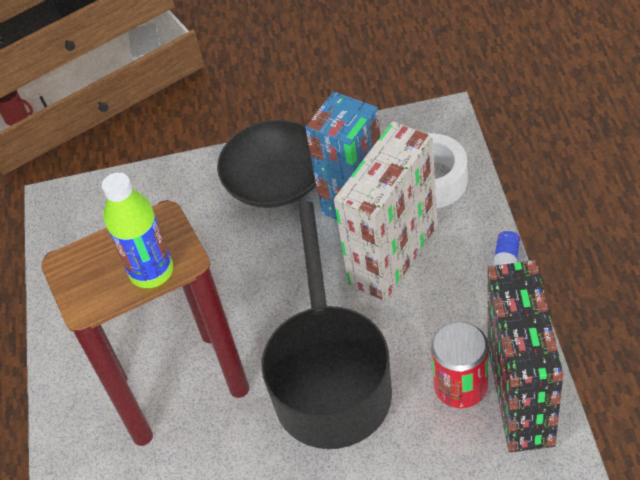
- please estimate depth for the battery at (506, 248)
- Approx. 163 cm.
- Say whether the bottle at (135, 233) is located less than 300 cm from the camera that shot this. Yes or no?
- Yes.
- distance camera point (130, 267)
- Approx. 130 cm.
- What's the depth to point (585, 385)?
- Approx. 243 cm.
